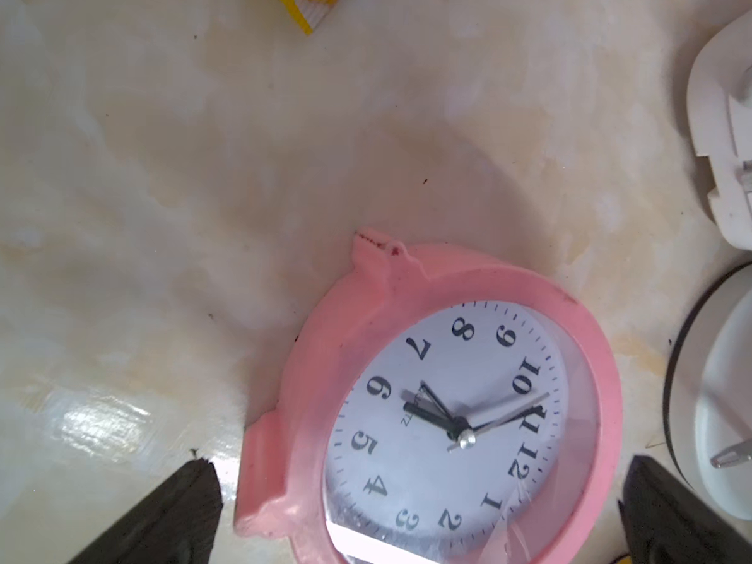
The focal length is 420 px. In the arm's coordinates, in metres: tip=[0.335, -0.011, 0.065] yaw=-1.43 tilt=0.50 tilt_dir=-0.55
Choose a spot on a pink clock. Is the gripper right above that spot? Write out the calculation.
Pink clock: pixel (431, 455)
Going straight down, the gripper lands at: (388, 436)
Gap right in the picture ≈ 0.013 m
Gap up in the picture ≈ -0.008 m
Picture right, in the arm's axes = (cos(yaw), sin(yaw)) = (cos(-1.43), sin(-1.43)) = (0.140, -0.990)
Picture up, in the arm's axes = (-sin(yaw), cos(yaw)) = (0.990, 0.140)
Move = gap right × picture right + gap up × picture up = 0.013 × (0.140, -0.990) + (-0.008) × (0.990, 0.140) = (-0.006, -0.014) m
Target = tip + move = (0.335, -0.011) + (-0.006, -0.014) = (0.329, -0.025) m
Distance to move = √((-0.006)² + (-0.014)²) = 0.015 m
Lined up (within 0.02 m)? 0.015 < 0.02, so yes
